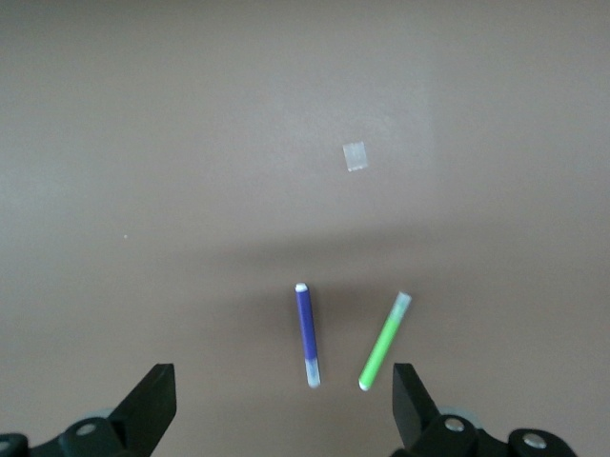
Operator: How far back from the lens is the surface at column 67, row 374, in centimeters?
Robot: Roughly 50.0 centimeters from the viewpoint.
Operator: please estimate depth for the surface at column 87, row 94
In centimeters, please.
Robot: I'd estimate 44.7 centimeters.
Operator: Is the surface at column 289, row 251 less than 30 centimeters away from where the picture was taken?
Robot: No.
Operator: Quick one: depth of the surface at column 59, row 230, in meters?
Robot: The depth is 0.473 meters.
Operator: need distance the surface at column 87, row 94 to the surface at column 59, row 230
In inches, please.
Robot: approx 6.9 inches
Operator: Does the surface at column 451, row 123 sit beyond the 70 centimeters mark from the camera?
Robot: No.
